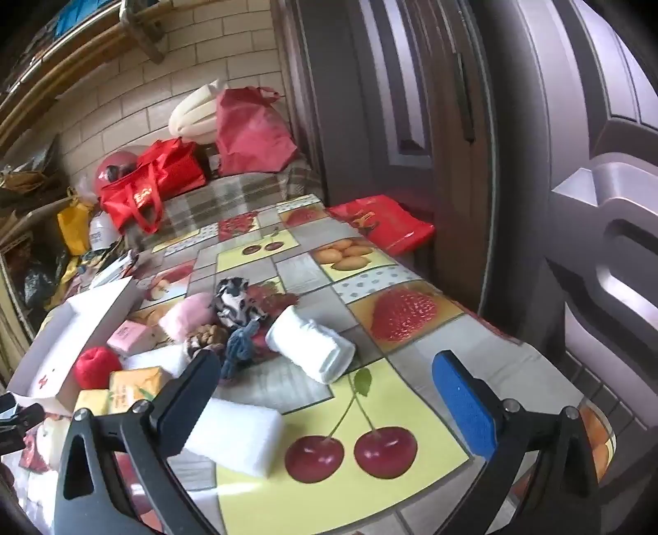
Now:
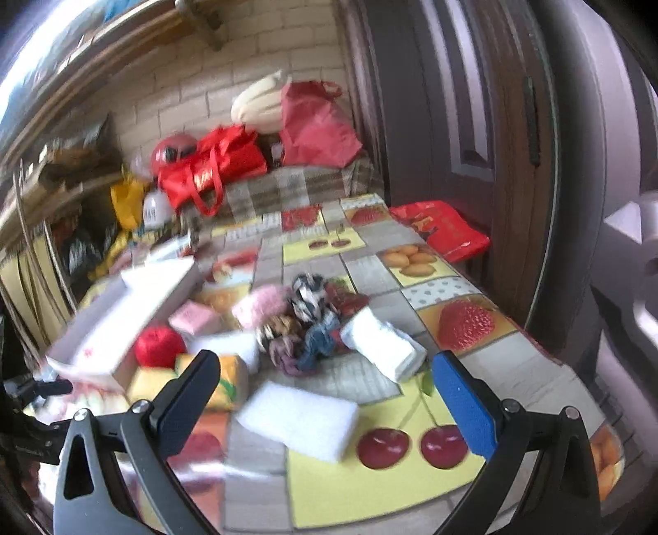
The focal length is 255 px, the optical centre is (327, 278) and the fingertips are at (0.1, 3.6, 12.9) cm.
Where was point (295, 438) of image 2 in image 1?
[220, 452]
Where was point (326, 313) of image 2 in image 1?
[252, 317]
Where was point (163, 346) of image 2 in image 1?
[98, 365]
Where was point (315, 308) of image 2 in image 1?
[237, 312]
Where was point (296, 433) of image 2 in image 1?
[220, 446]
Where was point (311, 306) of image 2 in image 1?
[234, 311]
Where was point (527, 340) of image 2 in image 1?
[477, 322]
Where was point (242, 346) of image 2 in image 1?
[170, 359]
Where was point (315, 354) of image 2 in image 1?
[234, 360]
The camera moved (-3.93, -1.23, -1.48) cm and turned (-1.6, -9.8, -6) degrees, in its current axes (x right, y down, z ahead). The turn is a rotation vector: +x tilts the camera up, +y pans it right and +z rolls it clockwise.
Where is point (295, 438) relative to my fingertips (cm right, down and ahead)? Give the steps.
In image 1: (220, 452)
Lens distortion: too large to triangulate
Estimated depth ~ 16.1 cm
Right of the camera ~ -2.4 cm
Down from the camera ~ 11.9 cm
From the fingertips = (right, down, depth) - fingertips = (-2.4, 11.9, 16.1) - (0.1, 3.6, 12.9) = (-2.5, 8.3, 3.2) cm
Between the fingers? no
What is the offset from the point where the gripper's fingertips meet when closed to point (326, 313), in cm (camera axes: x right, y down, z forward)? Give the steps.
In image 1: (252, 317)
Lens distortion: too large to triangulate
Estimated depth ~ 29.6 cm
Right of the camera = (x - centre x) * depth / focal length = (326 - 327) * 29.6 / 255 = -0.1 cm
Down from the camera = (y - centre y) * depth / focal length = (313 - 278) * 29.6 / 255 = 4.1 cm
From the fingertips = (right, down, depth) - fingertips = (-0.1, 4.1, 29.6) - (0.1, 3.6, 12.9) = (-0.2, 0.5, 16.7) cm
Between the fingers? no
